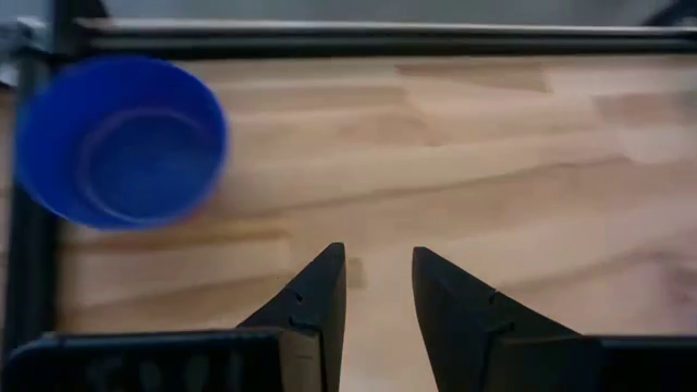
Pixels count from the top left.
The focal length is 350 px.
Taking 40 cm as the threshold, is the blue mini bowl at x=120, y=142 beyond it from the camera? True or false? false
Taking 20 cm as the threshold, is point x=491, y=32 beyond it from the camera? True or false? true
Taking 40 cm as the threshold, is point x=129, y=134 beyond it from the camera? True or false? false
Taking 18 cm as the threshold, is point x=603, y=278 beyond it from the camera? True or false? true
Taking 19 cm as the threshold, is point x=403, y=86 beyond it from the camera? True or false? true
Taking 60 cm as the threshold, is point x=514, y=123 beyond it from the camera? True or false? false
